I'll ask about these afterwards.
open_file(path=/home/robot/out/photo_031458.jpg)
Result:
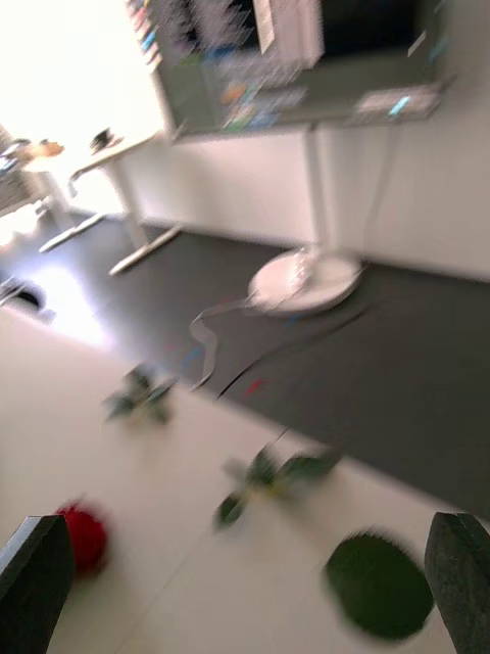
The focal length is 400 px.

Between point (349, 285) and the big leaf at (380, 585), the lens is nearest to the big leaf at (380, 585).
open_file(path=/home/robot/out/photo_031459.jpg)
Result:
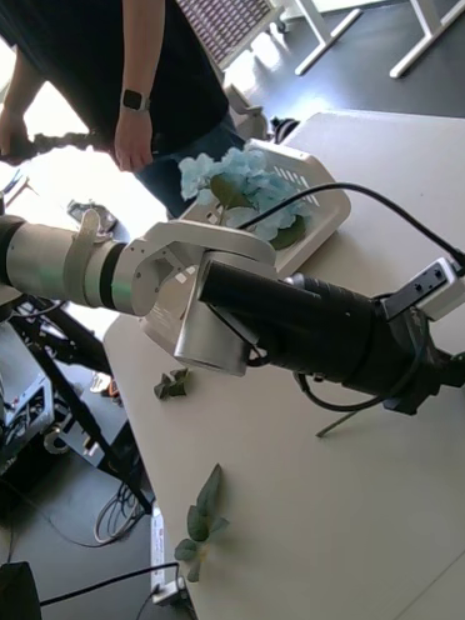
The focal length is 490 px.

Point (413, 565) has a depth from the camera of 0.41 m.
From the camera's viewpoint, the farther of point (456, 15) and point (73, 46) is point (456, 15).
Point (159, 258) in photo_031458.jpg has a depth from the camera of 2.77 m.
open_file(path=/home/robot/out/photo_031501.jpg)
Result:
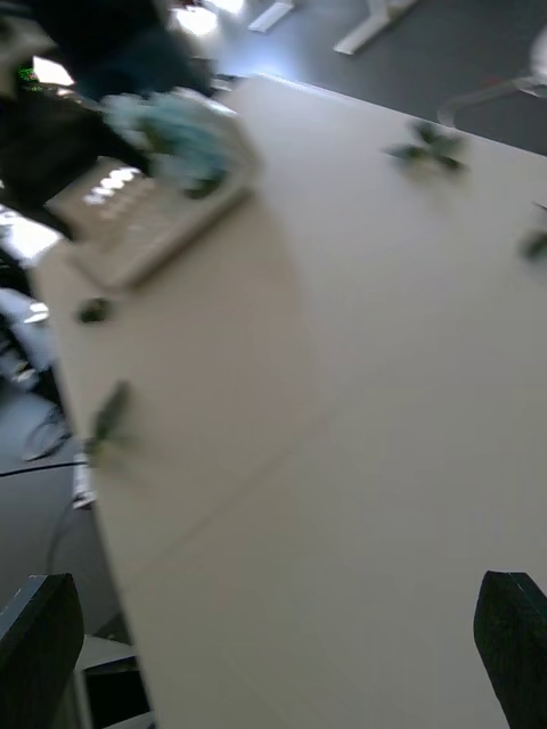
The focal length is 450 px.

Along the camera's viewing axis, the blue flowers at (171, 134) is 0.78 m out.
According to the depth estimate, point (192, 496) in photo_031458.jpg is 0.49 m from the camera.
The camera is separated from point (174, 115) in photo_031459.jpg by 1.22 m.
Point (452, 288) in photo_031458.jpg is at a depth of 1.83 m.
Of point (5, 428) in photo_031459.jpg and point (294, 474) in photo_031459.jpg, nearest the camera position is point (294, 474) in photo_031459.jpg.
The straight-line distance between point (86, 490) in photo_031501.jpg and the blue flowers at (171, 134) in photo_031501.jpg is 1.23 m.
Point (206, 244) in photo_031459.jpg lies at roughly 0.42 m from the camera.
